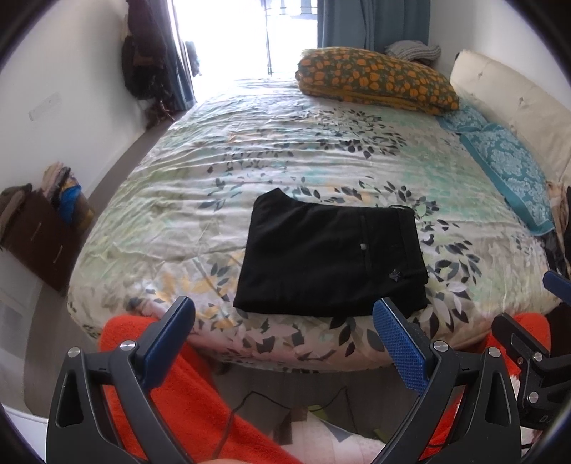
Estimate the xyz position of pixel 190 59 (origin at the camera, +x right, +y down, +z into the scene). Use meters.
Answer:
(-1.268, -2.425, 2.085)

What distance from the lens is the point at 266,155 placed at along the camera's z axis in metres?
0.647

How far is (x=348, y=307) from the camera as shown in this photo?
1.029 ft

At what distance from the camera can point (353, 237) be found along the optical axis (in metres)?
0.383

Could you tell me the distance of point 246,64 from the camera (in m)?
2.334

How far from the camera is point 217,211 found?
1.665ft

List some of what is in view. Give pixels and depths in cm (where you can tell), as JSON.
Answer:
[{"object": "orange-patterned pillow", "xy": [378, 79], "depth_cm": 82.9}, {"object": "white headboard", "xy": [518, 107]}, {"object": "leaf-print bedspread", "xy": [286, 154], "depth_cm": 64.9}]

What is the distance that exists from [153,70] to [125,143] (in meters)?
0.860

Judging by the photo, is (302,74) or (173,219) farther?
(302,74)

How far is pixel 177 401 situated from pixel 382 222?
0.442 meters

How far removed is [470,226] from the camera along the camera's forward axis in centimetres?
43.9

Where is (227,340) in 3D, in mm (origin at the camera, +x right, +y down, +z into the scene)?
(-88, 167, 319)

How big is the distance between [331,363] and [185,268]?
323mm

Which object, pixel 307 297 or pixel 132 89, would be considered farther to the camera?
pixel 132 89

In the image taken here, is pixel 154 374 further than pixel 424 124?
No

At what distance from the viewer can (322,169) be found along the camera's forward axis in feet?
1.948

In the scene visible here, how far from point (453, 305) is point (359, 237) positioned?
245 millimetres

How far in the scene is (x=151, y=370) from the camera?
62mm
